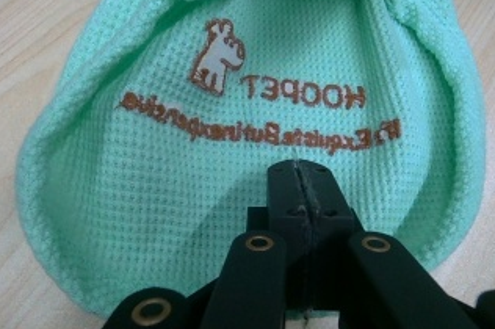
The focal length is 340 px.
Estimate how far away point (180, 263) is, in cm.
8.9
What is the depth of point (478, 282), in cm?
11.3
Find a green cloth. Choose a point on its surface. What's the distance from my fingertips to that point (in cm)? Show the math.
Where the fingertips would meet: at (295, 190), depth ≈ 11.4 cm
Green cloth: at (231, 77), depth ≈ 10.9 cm
Ahead = object depth - fingertip depth = 10.9 - 11.4 = -0.5 cm
Right of the fingertips ≈ -2.1 cm
Down from the fingertips ≈ -3.6 cm
Total distance = √(ahead² + right² + down²) = √((-0.5)² + (-2.1)² + (-3.6)²) = 4.2 cm
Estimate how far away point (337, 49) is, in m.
0.129
